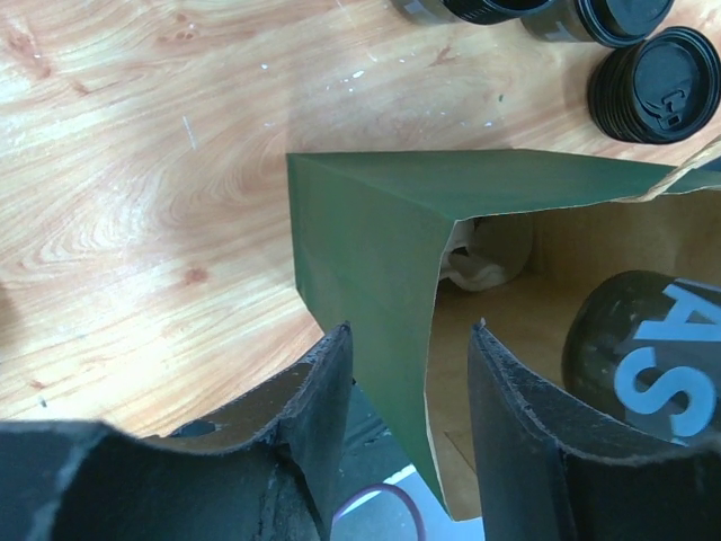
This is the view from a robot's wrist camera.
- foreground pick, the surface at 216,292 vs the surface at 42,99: The surface at 42,99.
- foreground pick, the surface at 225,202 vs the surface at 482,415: The surface at 482,415.
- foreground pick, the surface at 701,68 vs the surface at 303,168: The surface at 303,168.
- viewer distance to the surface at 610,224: 327 mm.
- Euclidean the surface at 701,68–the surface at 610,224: 205 mm.
